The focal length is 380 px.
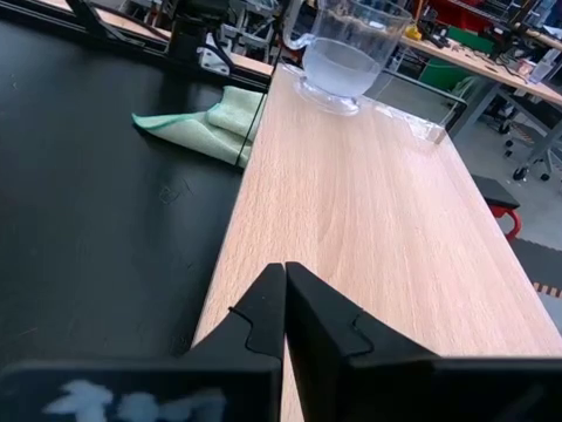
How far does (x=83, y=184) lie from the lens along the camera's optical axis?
1.201 feet

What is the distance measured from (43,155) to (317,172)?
11.69 inches

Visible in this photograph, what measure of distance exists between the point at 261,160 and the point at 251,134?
27.0 cm

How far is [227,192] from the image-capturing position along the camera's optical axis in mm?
446

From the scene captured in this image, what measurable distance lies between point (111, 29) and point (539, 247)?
2771 millimetres

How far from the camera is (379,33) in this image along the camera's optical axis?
29.9 centimetres

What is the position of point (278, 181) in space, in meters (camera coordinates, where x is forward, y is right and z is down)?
(0.238, -0.003, -0.019)

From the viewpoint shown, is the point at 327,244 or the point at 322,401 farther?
the point at 327,244

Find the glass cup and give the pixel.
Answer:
[348,53]

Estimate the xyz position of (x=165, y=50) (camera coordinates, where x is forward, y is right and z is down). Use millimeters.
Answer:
(635, -199, -275)

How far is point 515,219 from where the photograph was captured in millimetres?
2320

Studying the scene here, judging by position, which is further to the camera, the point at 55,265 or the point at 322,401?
the point at 55,265

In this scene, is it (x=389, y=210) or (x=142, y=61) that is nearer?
(x=389, y=210)

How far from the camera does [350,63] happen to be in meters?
0.310

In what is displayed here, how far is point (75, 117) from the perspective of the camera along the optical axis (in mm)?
440

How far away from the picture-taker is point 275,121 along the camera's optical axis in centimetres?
29.7

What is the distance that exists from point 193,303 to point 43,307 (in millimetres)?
115

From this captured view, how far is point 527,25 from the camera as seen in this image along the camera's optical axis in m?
3.120
